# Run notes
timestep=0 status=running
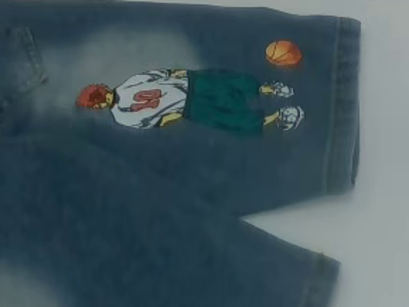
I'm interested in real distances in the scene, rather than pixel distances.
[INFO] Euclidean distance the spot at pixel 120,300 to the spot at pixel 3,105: 20.3 centimeters
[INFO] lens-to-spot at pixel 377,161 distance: 56.6 centimeters
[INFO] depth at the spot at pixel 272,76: 62.8 centimeters
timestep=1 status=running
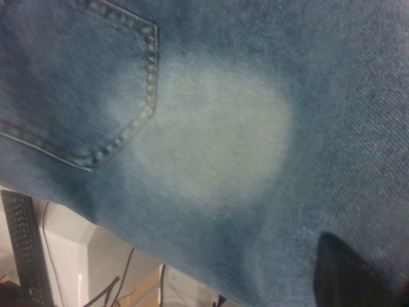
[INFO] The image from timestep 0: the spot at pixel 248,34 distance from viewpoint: 66.1 centimeters
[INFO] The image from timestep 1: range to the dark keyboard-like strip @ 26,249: 119.1 centimeters
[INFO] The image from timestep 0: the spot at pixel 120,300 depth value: 50.4 centimeters
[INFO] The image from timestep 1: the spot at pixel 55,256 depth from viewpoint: 116.2 centimeters
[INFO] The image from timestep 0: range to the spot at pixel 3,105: 63.5 centimeters
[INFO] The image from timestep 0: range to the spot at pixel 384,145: 57.5 centimeters
